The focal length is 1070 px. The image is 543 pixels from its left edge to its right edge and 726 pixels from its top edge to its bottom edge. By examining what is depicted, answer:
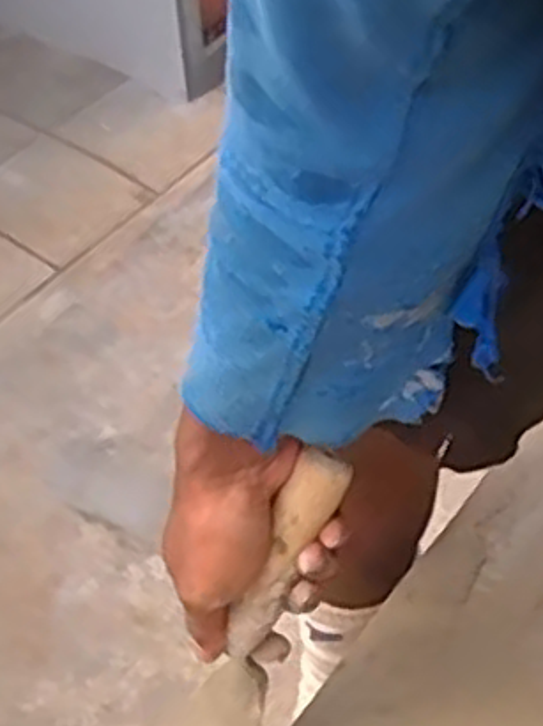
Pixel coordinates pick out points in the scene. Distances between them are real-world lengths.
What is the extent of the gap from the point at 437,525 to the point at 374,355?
0.34m

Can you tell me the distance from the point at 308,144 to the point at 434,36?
2.76 inches

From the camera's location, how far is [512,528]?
74.7 centimetres

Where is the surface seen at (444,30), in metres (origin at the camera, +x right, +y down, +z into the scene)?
(0.054, -0.103, 0.325)

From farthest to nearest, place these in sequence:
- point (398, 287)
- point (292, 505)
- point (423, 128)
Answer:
point (292, 505) → point (398, 287) → point (423, 128)

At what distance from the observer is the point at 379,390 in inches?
20.39

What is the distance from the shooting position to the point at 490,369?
1.654 ft

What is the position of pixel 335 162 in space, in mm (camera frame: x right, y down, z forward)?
(23, -73, 385)

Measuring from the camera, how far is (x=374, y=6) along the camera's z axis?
1.051ft

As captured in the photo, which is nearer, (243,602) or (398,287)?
(398,287)

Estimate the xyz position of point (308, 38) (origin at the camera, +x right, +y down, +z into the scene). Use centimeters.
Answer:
(1.2, -10.3, 33.7)

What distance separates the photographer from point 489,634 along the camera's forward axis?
682 millimetres

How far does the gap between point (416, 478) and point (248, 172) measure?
1.390ft

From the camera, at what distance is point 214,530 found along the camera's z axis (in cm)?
55.9

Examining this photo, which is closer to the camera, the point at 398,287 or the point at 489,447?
the point at 398,287

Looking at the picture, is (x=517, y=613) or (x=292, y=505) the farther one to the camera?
(x=517, y=613)

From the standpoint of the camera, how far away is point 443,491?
792 mm

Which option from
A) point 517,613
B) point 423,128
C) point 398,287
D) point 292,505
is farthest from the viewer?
point 517,613

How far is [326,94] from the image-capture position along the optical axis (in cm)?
35.5

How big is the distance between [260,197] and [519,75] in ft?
0.38

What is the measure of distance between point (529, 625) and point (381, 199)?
0.38 meters

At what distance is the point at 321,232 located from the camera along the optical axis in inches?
16.66

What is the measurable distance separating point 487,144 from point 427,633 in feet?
1.35
